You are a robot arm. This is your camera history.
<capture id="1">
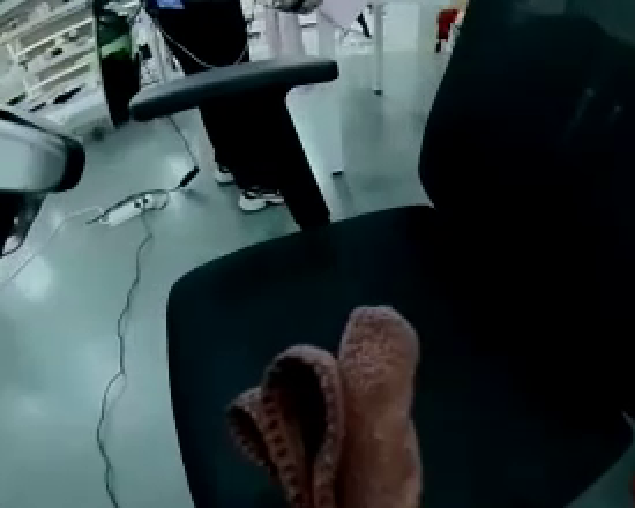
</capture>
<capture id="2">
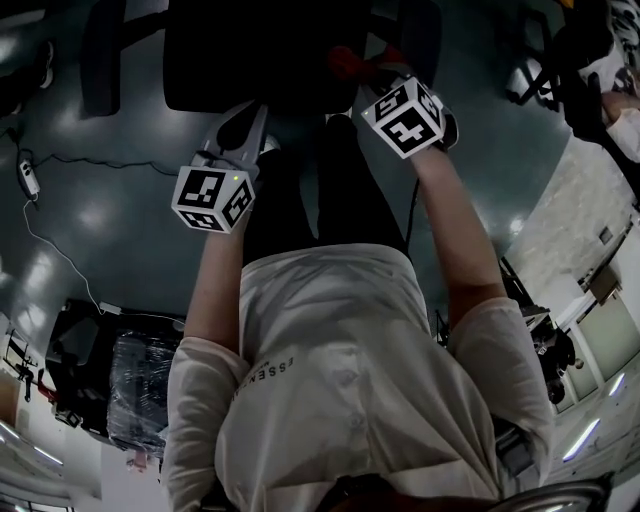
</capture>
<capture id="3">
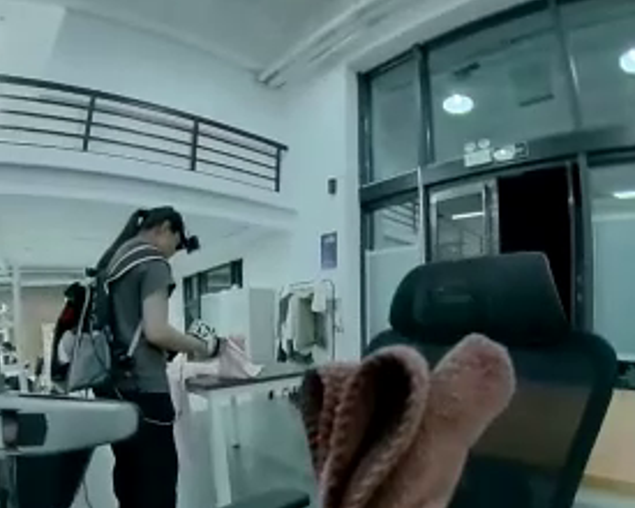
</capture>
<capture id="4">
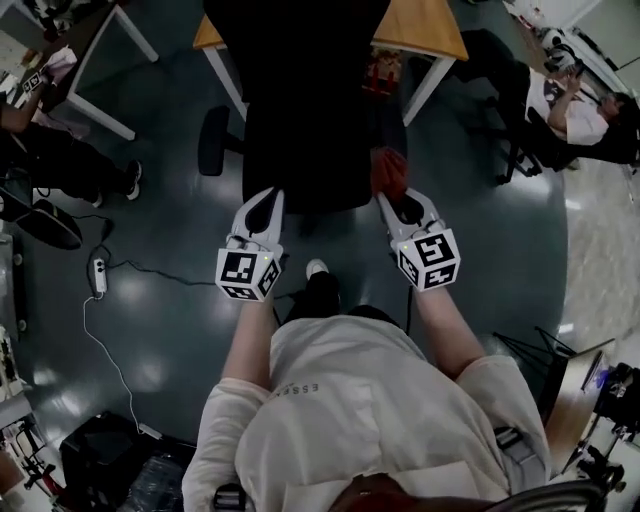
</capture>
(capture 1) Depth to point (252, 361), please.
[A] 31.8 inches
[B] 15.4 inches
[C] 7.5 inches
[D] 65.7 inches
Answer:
[B]
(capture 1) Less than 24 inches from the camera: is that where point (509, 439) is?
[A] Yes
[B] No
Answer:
[A]
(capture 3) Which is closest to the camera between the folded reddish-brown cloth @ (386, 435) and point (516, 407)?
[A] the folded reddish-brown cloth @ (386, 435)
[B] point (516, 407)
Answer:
[A]
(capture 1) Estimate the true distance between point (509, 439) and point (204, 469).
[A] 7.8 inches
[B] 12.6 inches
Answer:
[B]
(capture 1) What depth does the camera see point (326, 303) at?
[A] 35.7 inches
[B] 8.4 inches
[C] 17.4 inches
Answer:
[C]
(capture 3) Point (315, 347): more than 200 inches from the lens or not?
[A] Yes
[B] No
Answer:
[B]
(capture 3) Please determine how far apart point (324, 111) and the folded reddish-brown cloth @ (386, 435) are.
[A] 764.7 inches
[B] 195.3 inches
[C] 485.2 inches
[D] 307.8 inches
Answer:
[B]
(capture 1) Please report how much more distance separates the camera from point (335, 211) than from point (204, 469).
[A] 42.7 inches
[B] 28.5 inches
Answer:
[A]
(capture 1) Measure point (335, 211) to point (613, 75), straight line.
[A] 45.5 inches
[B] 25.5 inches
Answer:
[A]
